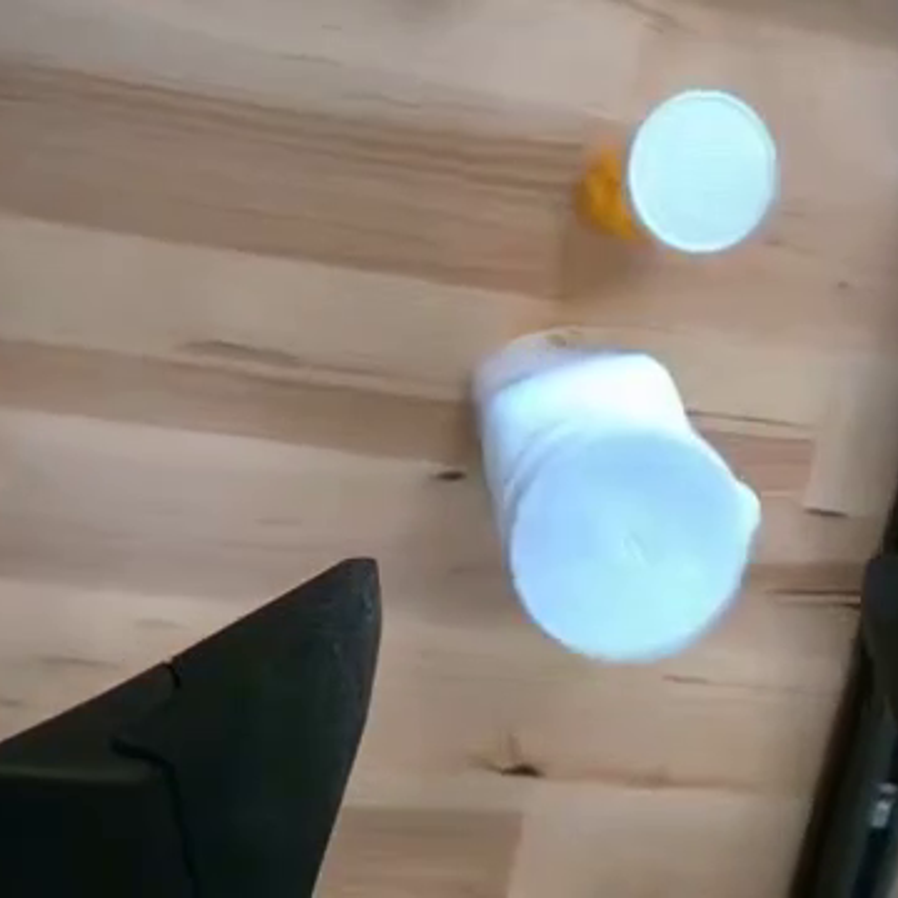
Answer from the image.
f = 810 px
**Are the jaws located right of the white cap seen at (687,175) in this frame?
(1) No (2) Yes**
(1)

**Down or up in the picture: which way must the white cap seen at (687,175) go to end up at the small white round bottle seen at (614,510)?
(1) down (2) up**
(1)

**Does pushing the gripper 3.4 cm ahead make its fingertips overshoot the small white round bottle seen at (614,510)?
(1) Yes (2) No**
(1)

